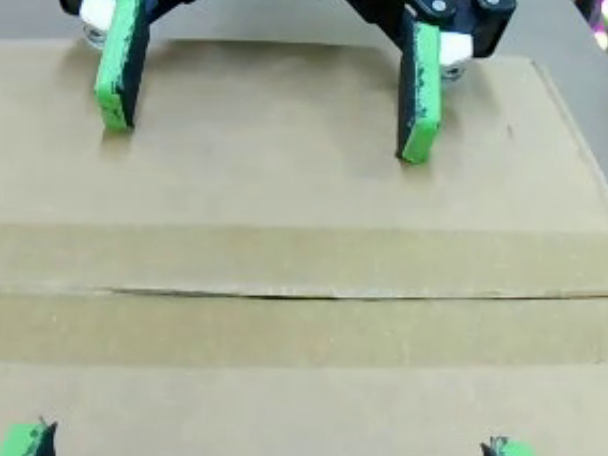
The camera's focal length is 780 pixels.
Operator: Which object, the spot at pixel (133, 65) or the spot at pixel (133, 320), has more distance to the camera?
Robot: the spot at pixel (133, 65)
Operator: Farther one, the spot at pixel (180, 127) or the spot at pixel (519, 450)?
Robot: the spot at pixel (180, 127)
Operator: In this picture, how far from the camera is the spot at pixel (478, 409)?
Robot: 17.1 centimeters
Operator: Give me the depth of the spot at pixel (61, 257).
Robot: 19.4 centimeters
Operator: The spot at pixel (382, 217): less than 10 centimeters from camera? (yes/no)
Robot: no
